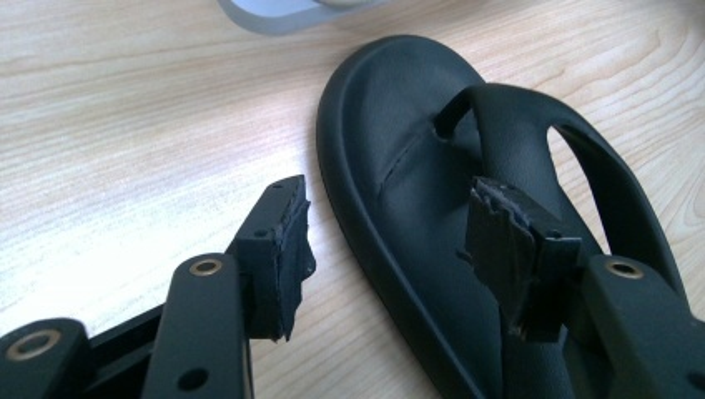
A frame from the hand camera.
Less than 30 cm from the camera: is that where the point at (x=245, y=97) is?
Yes

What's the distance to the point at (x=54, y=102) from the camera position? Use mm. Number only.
147

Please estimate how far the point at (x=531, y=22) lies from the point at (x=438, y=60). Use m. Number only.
0.119

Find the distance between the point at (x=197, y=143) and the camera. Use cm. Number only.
15.9

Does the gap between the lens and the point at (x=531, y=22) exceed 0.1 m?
Yes

